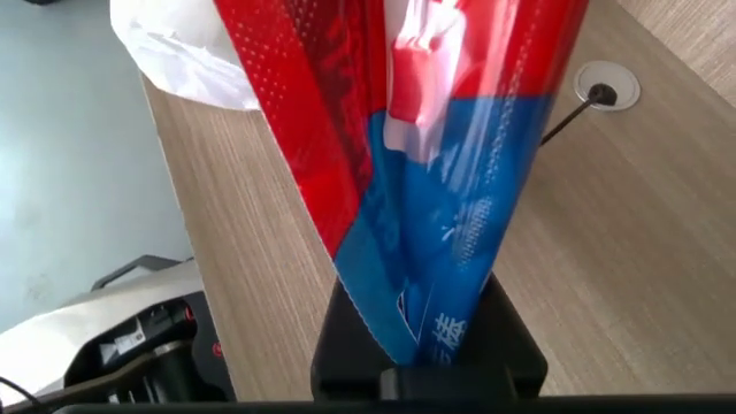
How far does the packet at pixel (443,161) lie from the point of view of this shot? Give it in centimeters. Digits only.
Answer:
5.4
Estimate how far from the lens the spot at pixel (28,260) is. Give it in centimeters. Digits only.
Answer:
109.3
What's the camera's distance to the spot at pixel (607,17)? Give it in centimeters. Digits only.
Answer:
37.8
Please report the distance between the lens and the spot at pixel (644,21). Give it in centimeters. Digits only.
Answer:
35.1
Which is at less depth: the spot at pixel (152,251) or the spot at pixel (372,271)?
Answer:
spot at pixel (372,271)
